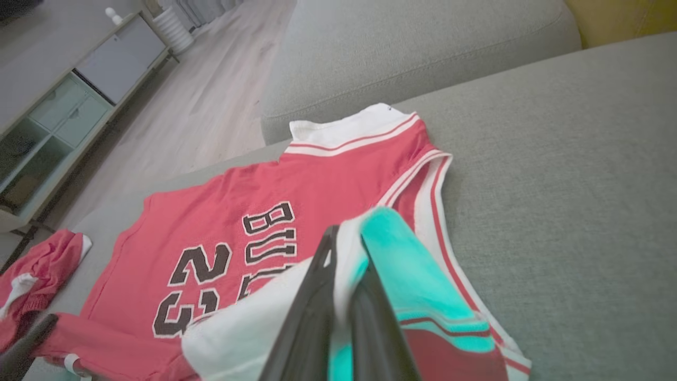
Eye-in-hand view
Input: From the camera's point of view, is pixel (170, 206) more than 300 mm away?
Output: Yes.
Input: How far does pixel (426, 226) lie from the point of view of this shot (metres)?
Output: Approximately 0.187 m.
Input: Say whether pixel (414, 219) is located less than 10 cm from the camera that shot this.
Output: No.
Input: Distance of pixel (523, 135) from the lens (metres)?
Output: Approximately 0.213 m.
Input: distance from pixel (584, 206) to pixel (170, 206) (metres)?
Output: Approximately 0.450 m.
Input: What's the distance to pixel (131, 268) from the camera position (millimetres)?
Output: Approximately 315 mm.
